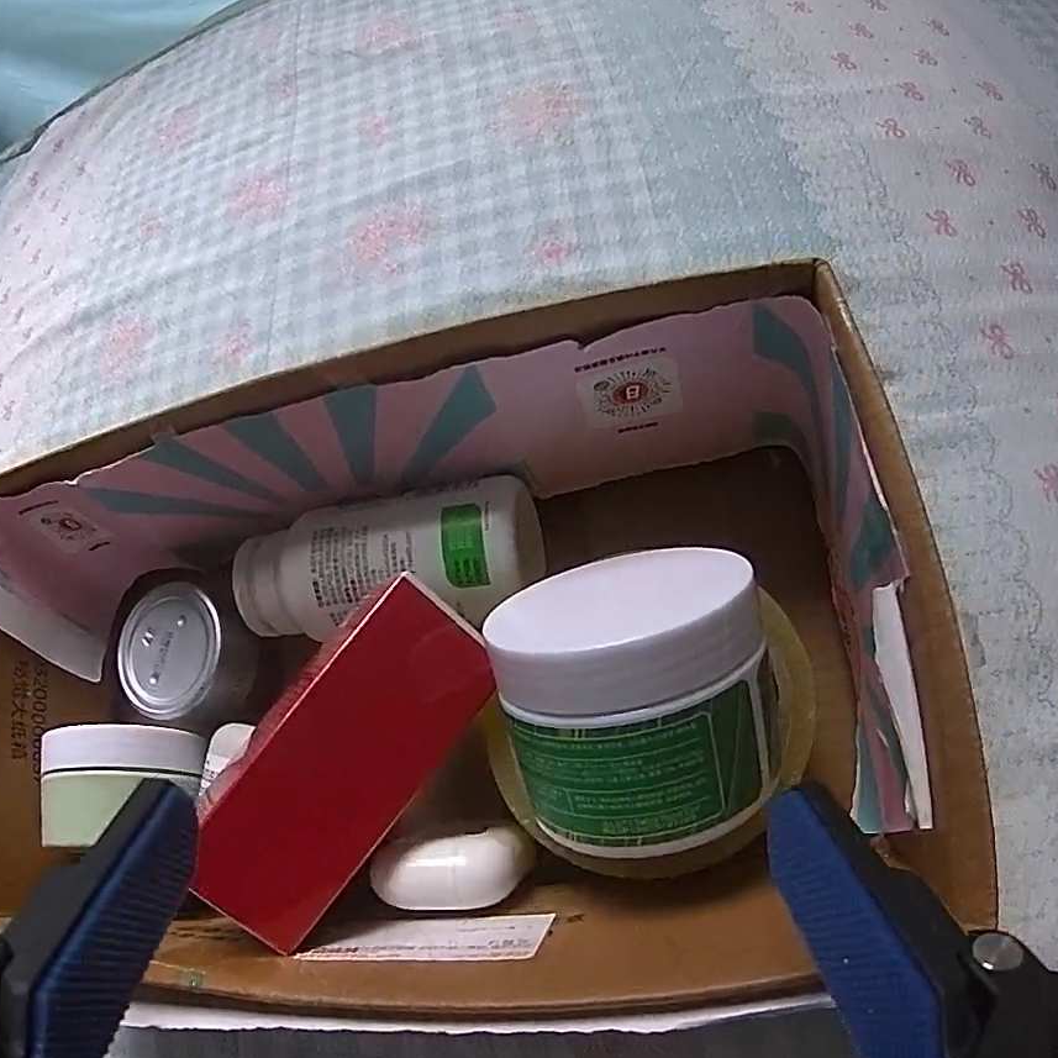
Query: A person stands in front of the camera, facing it. Which of their hands, right or left, is farther from the cardboard box at (711, 936)?
A. left
B. right
Result: B.
Query: In a left-to-right scan of the image, is the cardboard box at (711, 936) met before or after the midpoint?
A. after
B. before
Result: A.
